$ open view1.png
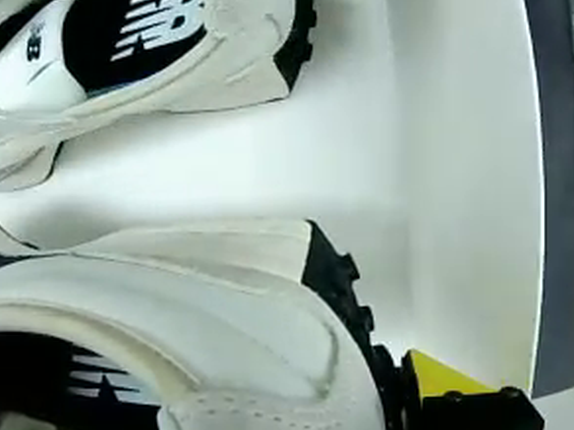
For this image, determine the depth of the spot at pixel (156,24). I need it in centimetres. 17.7 centimeters
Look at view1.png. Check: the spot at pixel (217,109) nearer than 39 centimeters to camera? Yes
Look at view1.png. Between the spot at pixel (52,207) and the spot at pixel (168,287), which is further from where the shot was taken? The spot at pixel (52,207)
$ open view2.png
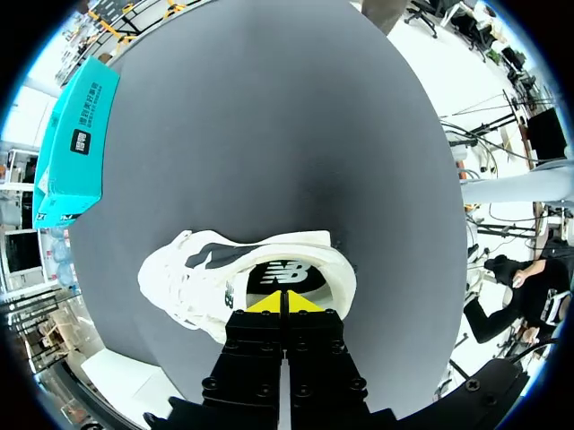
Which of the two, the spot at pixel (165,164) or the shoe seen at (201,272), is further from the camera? The spot at pixel (165,164)
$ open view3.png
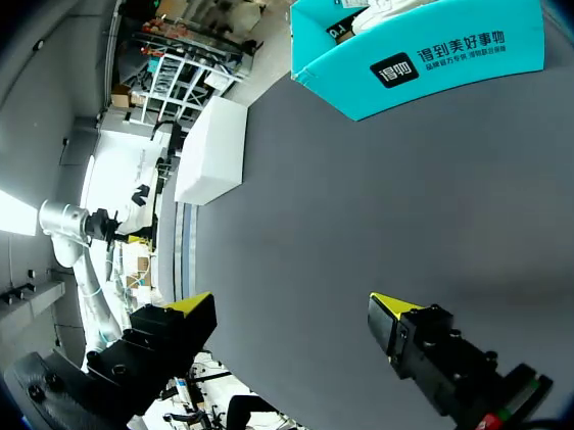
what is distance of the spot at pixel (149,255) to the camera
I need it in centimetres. 368.2 centimeters
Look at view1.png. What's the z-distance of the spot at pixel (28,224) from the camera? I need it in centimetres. 25.3 centimeters
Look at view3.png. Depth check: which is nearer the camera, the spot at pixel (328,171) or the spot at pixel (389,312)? The spot at pixel (389,312)
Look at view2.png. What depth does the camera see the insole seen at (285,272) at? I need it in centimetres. 20.5 centimeters
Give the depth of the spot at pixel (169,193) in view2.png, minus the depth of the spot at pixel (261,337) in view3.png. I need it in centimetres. -25.2 centimeters
